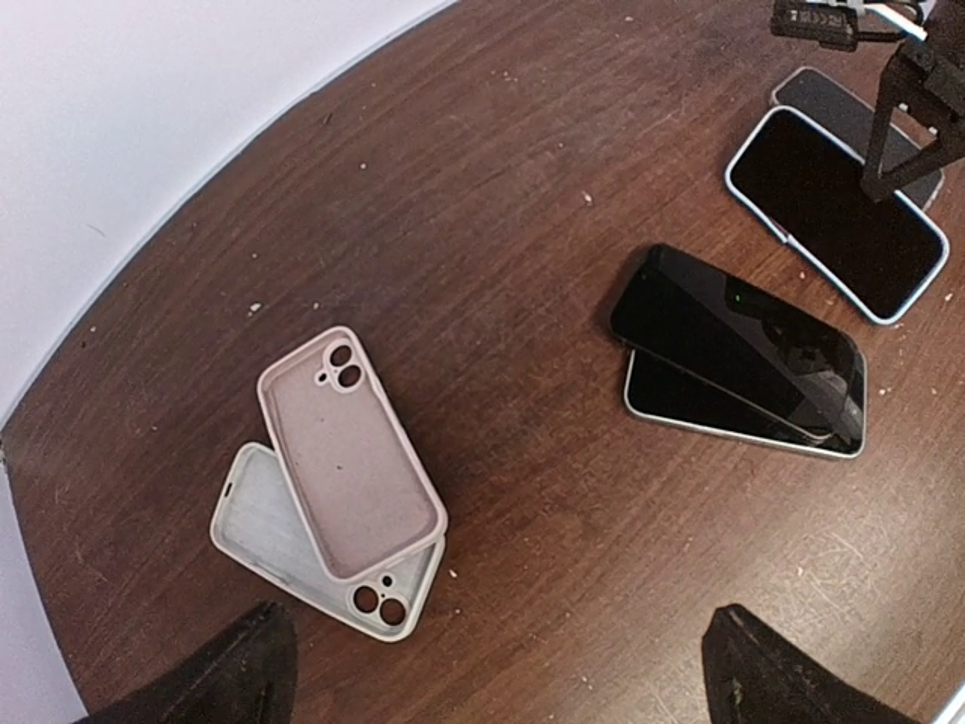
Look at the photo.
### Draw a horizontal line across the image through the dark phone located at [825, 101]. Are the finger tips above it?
no

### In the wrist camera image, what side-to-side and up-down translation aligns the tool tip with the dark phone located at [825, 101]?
right: 26.0 centimeters and up: 16.2 centimeters

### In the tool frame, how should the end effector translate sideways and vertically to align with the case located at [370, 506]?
left: 7.2 centimeters and down: 8.9 centimeters

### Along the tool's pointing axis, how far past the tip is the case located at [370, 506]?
15.3 centimeters

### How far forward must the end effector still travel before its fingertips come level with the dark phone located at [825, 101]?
31.0 centimeters

